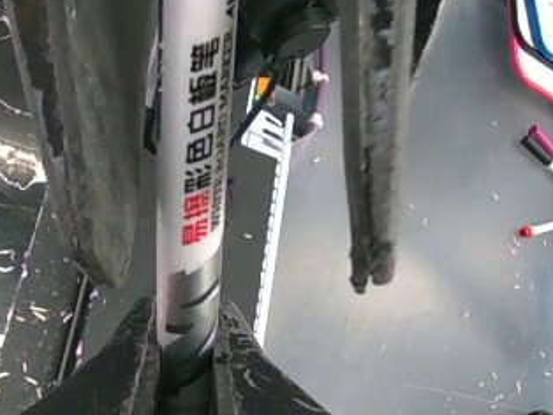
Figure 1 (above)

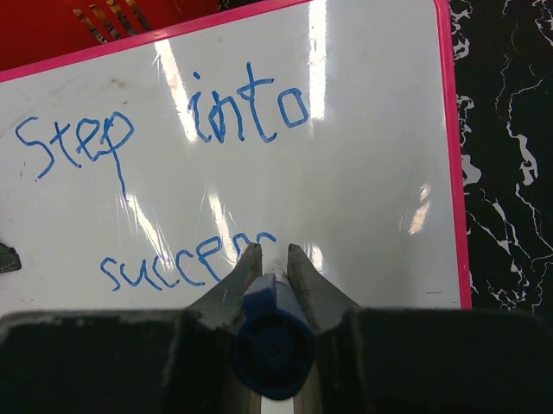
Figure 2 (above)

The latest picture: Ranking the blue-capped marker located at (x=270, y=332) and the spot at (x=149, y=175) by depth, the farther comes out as the spot at (x=149, y=175).
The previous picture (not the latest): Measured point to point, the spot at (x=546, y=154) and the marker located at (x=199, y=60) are 0.713 m apart.
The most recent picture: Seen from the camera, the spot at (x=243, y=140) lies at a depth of 0.198 m.
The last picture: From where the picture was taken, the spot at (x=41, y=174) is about 0.226 m away.
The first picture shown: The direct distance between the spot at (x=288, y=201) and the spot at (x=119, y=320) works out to 0.169 m.
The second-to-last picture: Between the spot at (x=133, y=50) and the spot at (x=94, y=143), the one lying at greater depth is the spot at (x=133, y=50).
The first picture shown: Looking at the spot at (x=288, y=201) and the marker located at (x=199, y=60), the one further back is the spot at (x=288, y=201).
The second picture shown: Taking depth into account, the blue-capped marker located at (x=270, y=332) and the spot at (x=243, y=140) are 0.147 m apart.
